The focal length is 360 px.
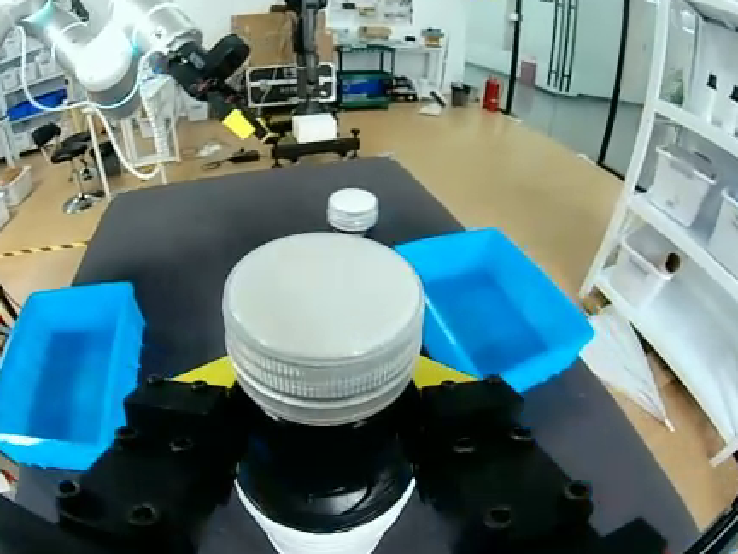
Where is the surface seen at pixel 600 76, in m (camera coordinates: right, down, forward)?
(2.360, -1.851, 2.621)

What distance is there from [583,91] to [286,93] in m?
3.104

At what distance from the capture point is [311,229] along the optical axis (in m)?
0.610

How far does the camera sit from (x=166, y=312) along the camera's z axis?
1.435ft

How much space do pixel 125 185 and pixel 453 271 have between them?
270.4 centimetres

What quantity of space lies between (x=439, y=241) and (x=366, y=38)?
439.1 cm

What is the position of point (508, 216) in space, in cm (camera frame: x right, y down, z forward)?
(89.3, -36.3, 217.0)

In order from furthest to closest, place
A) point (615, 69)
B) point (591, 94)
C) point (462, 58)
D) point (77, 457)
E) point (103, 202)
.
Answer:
point (462, 58), point (591, 94), point (615, 69), point (103, 202), point (77, 457)

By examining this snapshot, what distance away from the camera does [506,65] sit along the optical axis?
373.2 cm

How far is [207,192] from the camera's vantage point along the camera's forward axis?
688 millimetres

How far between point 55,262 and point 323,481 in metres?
2.285

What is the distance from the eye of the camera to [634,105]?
2.389m

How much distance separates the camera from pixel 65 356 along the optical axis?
1.099 ft

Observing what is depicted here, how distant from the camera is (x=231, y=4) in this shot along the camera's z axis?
117.40 inches

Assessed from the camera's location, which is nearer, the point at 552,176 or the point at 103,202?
the point at 103,202

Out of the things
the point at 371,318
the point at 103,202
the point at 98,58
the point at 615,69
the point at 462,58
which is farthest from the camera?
the point at 462,58

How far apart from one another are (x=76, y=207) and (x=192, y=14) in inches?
103.89

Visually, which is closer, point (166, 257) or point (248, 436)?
point (248, 436)

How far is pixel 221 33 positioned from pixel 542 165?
369.6cm

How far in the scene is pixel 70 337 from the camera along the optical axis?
35.6 cm

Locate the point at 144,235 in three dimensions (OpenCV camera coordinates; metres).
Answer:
(-0.406, -0.065, 0.563)

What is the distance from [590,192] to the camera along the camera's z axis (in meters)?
2.502

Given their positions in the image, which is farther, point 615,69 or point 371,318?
point 615,69
